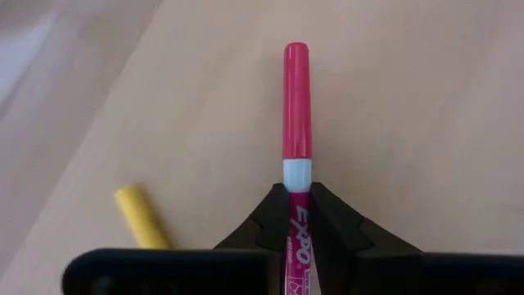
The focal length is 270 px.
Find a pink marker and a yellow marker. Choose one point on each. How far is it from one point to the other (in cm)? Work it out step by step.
Pink marker: at (297, 109), depth ≈ 10.4 cm
Yellow marker: at (132, 203), depth ≈ 12.1 cm
Offset across the image ≈ 8.4 cm
Depth offset = 12.1 - 10.4 = 1.7 cm
Straight-line distance = √(offset across the image² + depth offset²) = √(8.4² + 1.7²) = 8.6 cm
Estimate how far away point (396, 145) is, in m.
0.113
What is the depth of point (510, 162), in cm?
10.7
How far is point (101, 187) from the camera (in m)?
0.127
